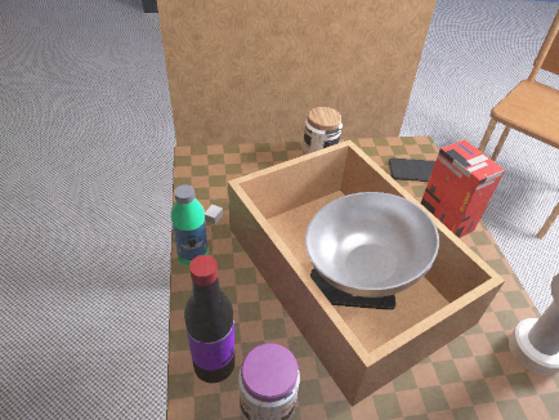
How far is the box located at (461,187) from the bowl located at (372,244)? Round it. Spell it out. twenty centimetres
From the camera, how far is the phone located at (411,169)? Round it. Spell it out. one hundred centimetres
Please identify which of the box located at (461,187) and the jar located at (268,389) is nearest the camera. the jar
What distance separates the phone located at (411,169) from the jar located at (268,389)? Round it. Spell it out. sixty-three centimetres
